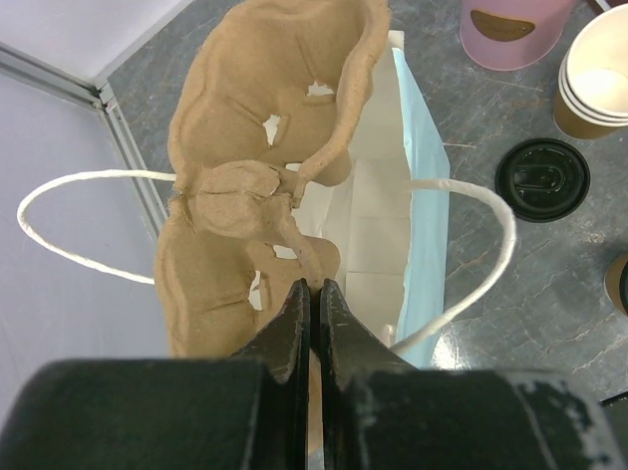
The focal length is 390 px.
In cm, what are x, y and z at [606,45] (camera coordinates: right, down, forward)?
(24.7, -16.1, 32.3)

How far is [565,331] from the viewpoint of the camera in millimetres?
395

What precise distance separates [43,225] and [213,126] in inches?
15.92

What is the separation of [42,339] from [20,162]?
239 millimetres

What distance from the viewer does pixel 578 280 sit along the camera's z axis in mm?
394

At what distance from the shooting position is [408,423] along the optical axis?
0.030m

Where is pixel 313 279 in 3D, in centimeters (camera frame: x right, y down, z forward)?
(0.0, 1.6, 13.8)

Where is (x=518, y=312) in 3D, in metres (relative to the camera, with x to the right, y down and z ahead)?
(0.220, 0.083, 0.411)

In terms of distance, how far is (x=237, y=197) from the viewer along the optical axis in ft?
0.511

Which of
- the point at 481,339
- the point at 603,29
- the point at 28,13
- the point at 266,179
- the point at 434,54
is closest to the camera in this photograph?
the point at 266,179

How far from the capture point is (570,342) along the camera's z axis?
39.4 cm

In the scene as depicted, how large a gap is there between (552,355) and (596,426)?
446mm

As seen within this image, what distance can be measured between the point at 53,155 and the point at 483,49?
1.881 ft

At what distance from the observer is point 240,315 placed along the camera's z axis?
197mm

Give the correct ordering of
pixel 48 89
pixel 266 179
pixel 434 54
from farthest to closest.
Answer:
pixel 48 89
pixel 434 54
pixel 266 179

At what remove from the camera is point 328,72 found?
0.192 m

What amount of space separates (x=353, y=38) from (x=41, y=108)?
0.598m

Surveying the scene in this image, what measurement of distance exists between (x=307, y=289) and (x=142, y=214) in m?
0.557

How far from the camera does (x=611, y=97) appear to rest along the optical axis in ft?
1.171

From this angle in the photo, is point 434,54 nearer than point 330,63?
No

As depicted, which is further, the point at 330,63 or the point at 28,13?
the point at 28,13

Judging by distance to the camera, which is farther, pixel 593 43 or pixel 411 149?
pixel 593 43

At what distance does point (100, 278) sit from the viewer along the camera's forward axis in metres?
0.511
